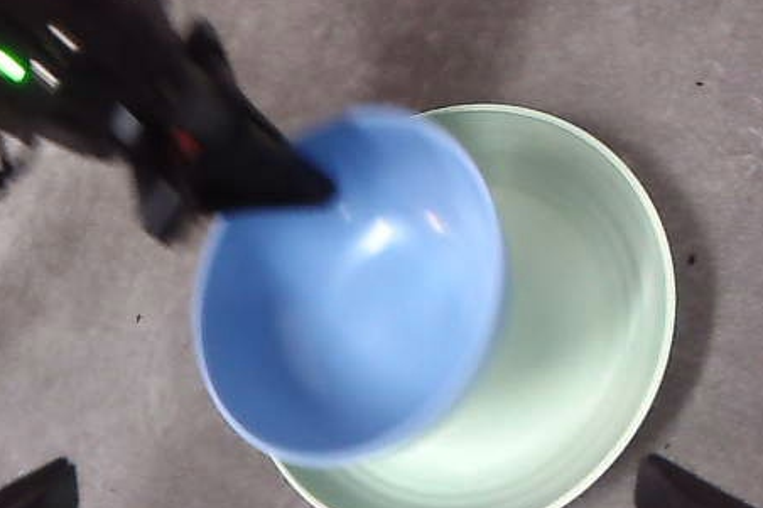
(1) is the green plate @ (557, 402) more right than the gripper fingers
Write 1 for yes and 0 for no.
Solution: 1
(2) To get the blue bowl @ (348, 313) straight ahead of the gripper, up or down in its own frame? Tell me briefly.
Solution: Move down.
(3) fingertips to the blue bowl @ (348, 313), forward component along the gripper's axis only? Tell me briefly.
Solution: 8.5 inches or so.
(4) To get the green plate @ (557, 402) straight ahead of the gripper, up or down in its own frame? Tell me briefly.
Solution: Move the gripper down.
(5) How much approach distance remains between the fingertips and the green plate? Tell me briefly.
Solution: Estimated 6.9 inches.
